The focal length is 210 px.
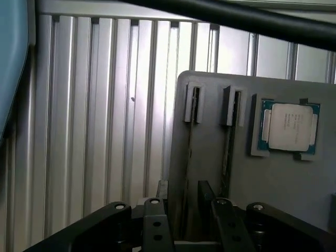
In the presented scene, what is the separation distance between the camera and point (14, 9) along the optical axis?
0.170m

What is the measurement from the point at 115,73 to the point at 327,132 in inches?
8.57

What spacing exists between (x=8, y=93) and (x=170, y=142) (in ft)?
0.494

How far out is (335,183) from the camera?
0.660 ft

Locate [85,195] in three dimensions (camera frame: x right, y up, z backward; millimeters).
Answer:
(-85, -69, -212)

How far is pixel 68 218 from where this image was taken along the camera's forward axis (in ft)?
0.698

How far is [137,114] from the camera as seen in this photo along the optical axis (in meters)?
0.209

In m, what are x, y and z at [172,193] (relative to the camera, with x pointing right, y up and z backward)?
(0.004, -0.065, -0.205)

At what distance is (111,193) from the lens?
0.212 m

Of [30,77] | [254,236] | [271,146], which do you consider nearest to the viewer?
[254,236]

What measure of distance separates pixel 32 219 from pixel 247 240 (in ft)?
0.745

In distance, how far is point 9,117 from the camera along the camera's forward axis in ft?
0.691

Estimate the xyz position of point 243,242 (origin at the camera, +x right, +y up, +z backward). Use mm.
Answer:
(27, -41, -73)

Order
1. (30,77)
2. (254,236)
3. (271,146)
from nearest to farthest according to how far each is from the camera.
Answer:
(254,236) → (271,146) → (30,77)

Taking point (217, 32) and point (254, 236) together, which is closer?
point (254, 236)

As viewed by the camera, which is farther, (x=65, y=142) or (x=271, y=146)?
(x=65, y=142)

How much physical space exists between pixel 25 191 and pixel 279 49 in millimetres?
297

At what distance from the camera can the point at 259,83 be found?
0.655 ft

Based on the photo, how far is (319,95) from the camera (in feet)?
0.654

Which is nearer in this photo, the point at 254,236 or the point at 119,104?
the point at 254,236

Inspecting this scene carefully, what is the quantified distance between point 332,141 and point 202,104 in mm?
138

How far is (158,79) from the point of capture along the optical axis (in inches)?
8.20

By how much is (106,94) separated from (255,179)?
0.171 m
